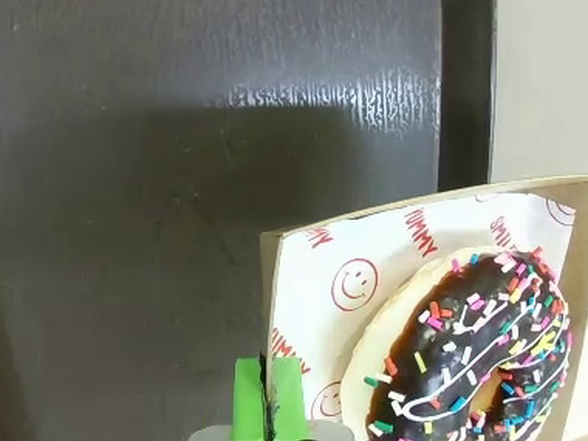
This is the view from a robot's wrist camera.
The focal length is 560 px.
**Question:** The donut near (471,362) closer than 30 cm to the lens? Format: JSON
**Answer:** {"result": true}

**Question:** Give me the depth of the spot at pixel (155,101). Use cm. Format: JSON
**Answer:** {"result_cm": 26.4}

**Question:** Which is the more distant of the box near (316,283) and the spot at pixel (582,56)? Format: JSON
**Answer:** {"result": "spot at pixel (582,56)"}

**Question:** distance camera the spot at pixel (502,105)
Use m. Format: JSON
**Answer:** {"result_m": 0.315}

